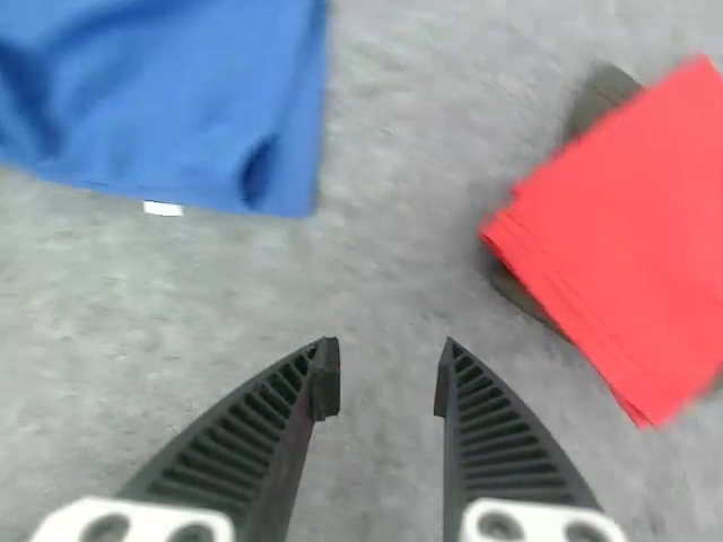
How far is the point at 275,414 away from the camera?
10.3 centimetres

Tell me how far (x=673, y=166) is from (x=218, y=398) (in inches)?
11.33

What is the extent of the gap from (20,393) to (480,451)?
250 millimetres

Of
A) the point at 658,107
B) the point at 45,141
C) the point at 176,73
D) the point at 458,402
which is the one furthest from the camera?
the point at 658,107

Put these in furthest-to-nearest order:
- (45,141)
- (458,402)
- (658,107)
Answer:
(658,107)
(45,141)
(458,402)

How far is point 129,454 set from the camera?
0.259 metres

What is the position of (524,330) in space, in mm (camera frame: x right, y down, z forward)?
(94, 36, 314)

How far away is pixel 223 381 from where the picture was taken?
0.891 feet

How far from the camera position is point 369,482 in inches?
11.25

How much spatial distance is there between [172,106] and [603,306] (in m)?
0.258

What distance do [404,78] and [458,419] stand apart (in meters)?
0.249

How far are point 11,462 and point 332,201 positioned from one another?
20.7 cm

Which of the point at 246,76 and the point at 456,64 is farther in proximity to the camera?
the point at 456,64

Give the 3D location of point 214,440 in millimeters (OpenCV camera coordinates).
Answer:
(-29, 31, 93)

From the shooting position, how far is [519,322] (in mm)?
313

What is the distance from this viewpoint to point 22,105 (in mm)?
244

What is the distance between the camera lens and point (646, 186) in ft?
0.965

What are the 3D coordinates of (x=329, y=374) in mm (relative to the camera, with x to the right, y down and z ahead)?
(-10, 25, 123)

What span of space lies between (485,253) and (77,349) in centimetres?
22.9

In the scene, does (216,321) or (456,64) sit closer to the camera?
(216,321)

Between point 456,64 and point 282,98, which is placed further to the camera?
point 456,64

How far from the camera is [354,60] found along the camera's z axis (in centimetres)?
29.8

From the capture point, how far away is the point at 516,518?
0.236ft
